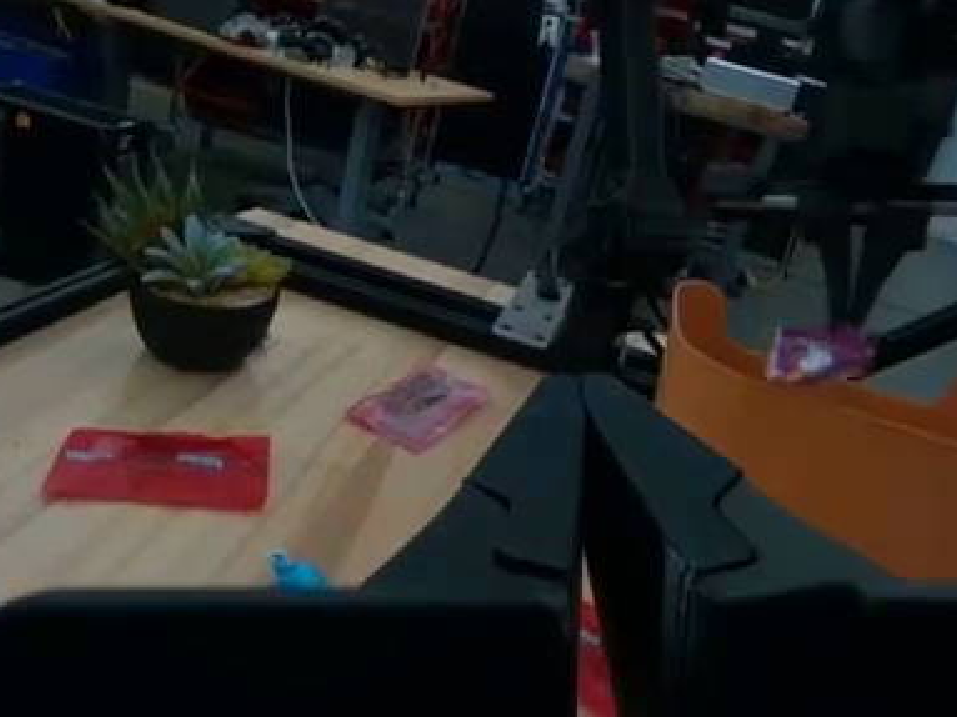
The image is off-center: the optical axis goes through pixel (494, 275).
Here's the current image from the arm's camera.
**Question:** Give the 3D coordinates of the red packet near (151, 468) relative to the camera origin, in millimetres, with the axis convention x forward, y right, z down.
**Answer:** 445, -188, 107

